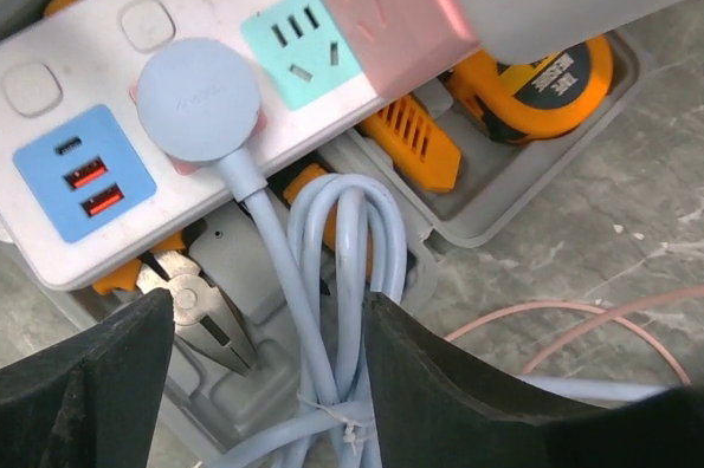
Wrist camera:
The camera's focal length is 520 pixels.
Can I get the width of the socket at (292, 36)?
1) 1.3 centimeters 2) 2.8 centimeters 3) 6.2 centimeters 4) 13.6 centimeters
2) 2.8 centimeters
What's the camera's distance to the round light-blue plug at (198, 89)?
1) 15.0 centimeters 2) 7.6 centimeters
1) 15.0 centimeters
